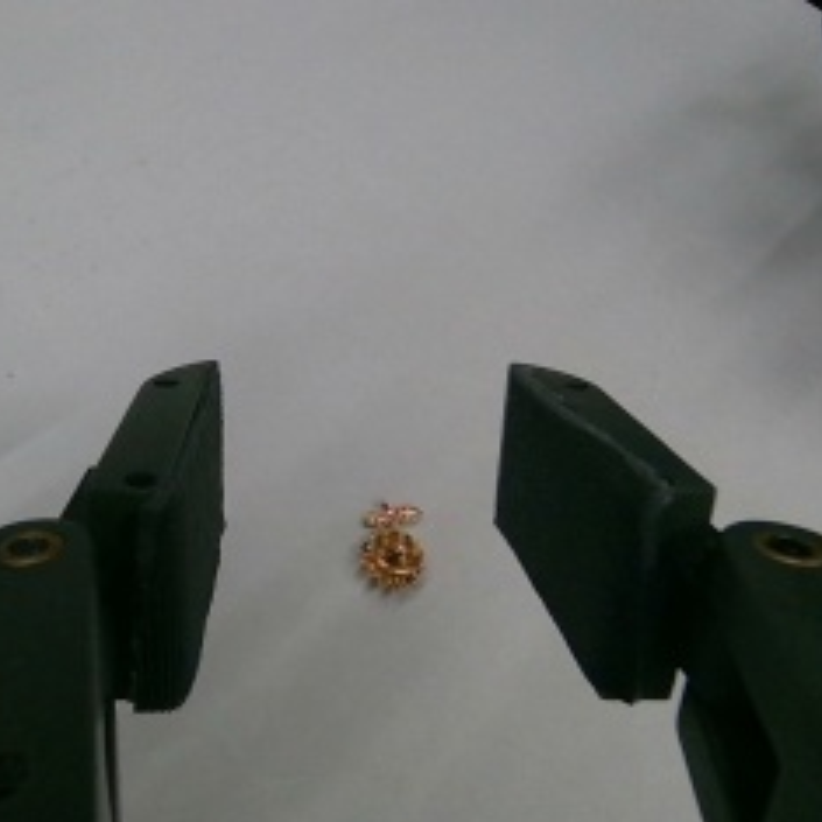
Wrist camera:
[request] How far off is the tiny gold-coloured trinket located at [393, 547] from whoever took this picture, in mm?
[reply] About 167 mm
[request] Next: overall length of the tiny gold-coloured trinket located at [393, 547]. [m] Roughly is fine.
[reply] About 0.02 m
